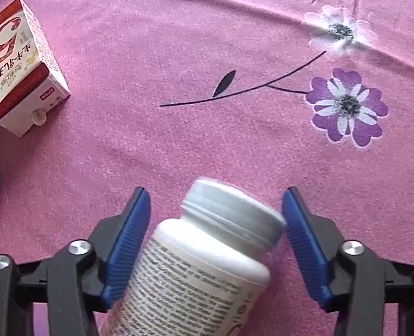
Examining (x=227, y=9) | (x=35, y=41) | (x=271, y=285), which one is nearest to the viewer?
(x=271, y=285)

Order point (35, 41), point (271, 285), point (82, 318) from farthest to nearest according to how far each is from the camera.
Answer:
point (35, 41) → point (271, 285) → point (82, 318)

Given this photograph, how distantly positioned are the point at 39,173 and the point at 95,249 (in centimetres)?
10.1

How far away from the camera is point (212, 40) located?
0.16m

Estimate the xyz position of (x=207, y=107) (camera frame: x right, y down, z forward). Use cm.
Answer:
(0.0, -3.2, 14.7)

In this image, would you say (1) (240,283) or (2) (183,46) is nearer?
(1) (240,283)

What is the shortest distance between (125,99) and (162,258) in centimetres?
10.3

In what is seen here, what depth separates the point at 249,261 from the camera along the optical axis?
0.294 ft

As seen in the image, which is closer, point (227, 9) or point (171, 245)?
point (171, 245)

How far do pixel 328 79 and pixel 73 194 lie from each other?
0.510 feet

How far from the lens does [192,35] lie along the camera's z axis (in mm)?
165

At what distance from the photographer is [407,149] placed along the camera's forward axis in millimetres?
123

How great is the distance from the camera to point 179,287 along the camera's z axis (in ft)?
0.27

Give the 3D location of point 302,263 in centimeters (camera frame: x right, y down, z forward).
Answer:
(3.3, 3.4, 9.2)

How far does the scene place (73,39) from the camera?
0.598 feet

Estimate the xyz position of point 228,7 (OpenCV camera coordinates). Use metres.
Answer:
(0.015, -0.108, 0.168)

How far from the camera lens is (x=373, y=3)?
155 mm

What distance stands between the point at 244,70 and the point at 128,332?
14.0 cm

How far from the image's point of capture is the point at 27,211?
145 millimetres

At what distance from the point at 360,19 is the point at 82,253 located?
8.05 inches

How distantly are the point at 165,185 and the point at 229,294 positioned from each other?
68 mm

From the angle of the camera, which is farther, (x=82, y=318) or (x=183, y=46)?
(x=183, y=46)

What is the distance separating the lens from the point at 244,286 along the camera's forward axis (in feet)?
0.28
